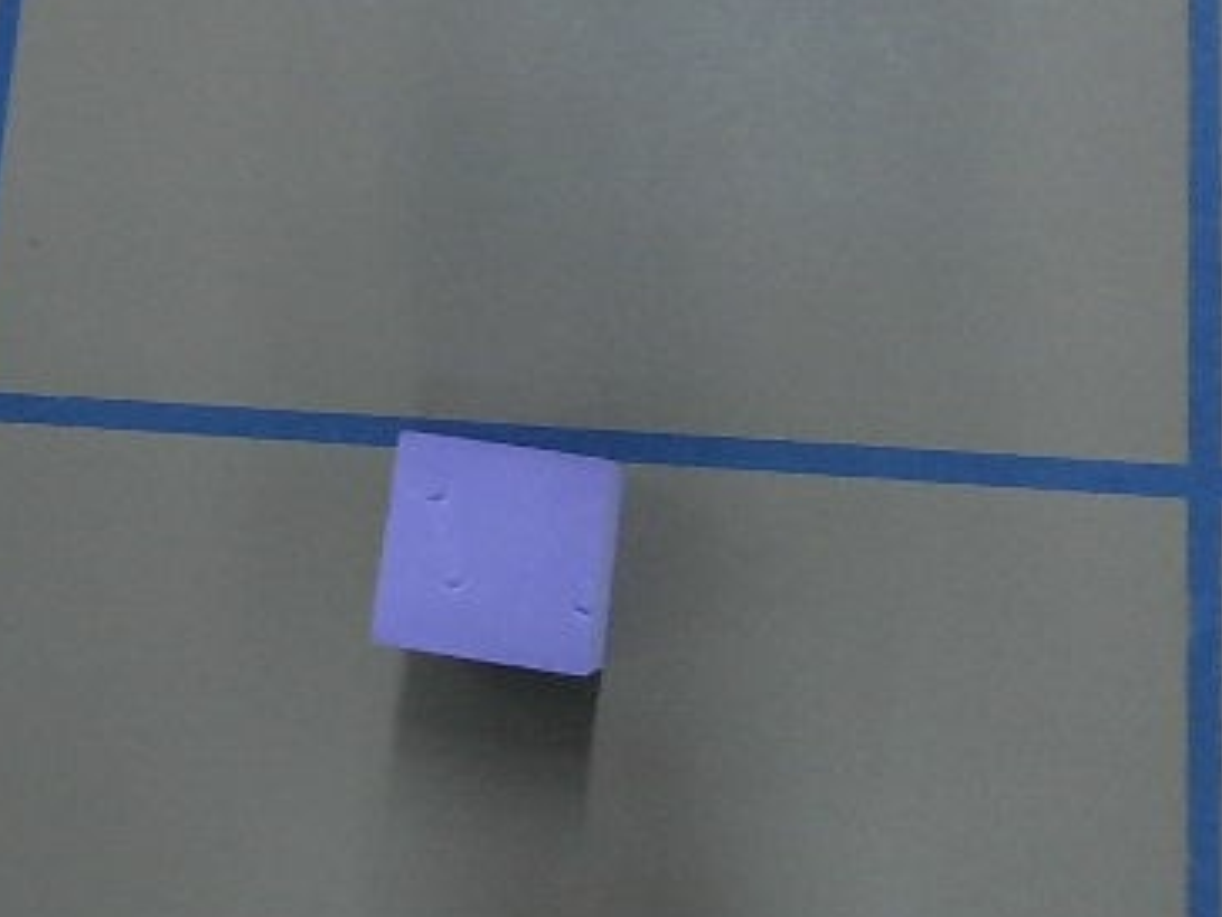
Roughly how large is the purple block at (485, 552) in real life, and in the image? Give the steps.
Actual size ≈ 6.3 cm
Opposite edges: (388, 539), (610, 569)
Apparent size = √((610 - 388)² + (569 - 539)²) = 224 px
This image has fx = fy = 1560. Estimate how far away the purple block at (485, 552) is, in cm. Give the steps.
Depth = focal length × actual size / apparent size = 1560 × 6.3 / 224 = 43.9 cm
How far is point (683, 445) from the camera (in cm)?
49.3
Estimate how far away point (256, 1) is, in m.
0.538
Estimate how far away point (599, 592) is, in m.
0.433
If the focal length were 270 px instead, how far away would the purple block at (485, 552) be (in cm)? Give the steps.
Depth = focal length × actual size / apparent size = 270 × 6.3 / 224 = 7.6 cm
